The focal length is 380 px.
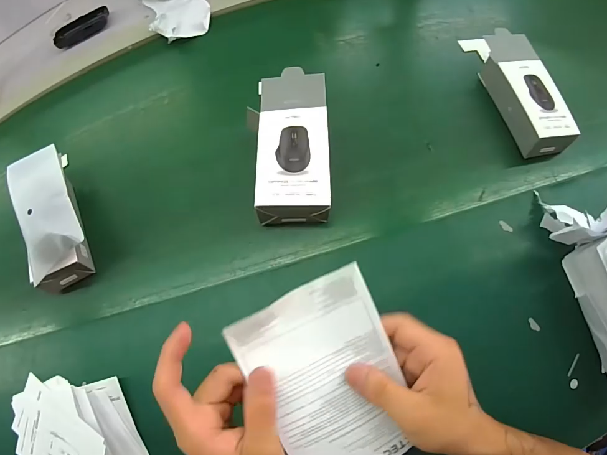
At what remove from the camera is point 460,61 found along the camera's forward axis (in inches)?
17.59

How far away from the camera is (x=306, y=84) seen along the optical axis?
391 mm

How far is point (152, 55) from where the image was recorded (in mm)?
494

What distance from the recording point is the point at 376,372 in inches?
9.51

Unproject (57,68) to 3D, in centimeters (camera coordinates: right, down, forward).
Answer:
(-41.3, -28.4, 51.7)

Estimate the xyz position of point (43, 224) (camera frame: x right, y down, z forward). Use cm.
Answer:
(-26.8, -0.8, 33.1)

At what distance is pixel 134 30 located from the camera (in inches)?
20.18

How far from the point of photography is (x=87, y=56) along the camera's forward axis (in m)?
0.513

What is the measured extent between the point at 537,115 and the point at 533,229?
0.128 metres

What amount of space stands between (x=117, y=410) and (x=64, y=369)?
8.9cm

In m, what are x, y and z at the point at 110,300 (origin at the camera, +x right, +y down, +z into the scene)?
(-0.219, 0.080, 0.390)

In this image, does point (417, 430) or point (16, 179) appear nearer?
point (417, 430)

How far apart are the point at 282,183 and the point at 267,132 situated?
0.062 metres

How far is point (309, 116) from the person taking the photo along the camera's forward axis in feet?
1.248

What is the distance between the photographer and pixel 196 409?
0.690 ft

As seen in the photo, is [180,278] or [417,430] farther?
[180,278]

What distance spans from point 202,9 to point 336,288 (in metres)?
0.475

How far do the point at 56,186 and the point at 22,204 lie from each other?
4.7 cm

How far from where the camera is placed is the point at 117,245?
1.398ft

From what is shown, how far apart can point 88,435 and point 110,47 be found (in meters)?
0.553
